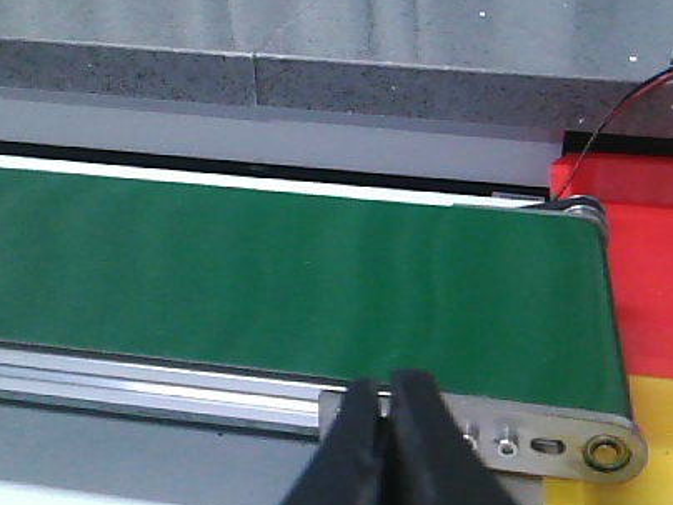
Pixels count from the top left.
1. Distance from camera to pixel (132, 327): does it exceed 730 mm?
No.
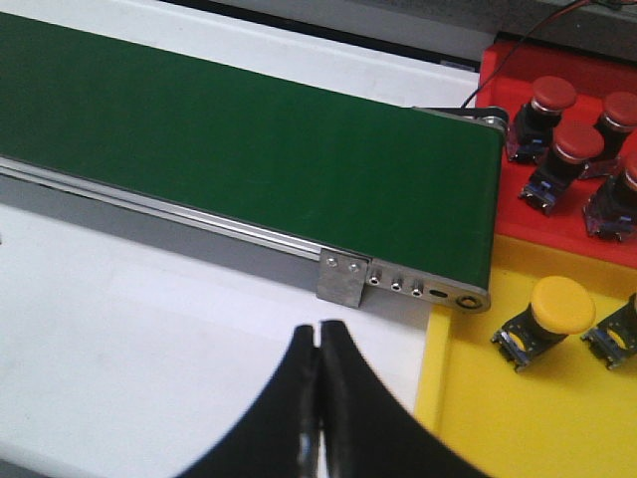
2. Distance from camera to the yellow tray @ (498, 399): does it exceed 140 mm?
Yes.
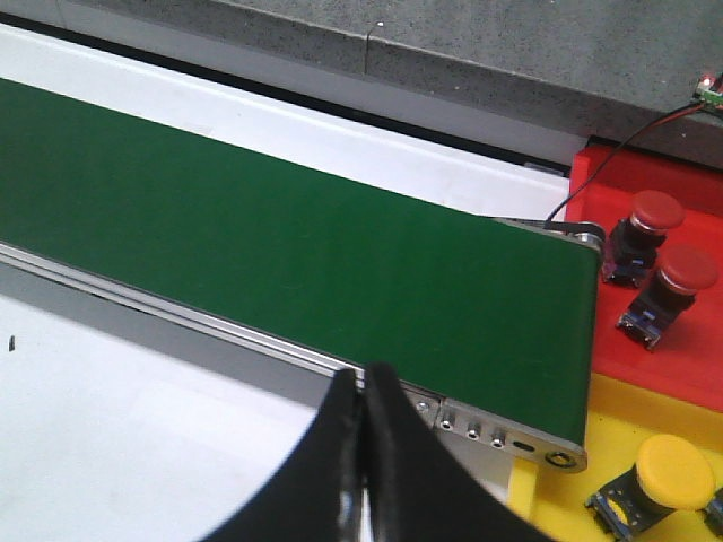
3. Distance from camera to the yellow button @ (672, 468): does it exceed 100 mm?
Yes.
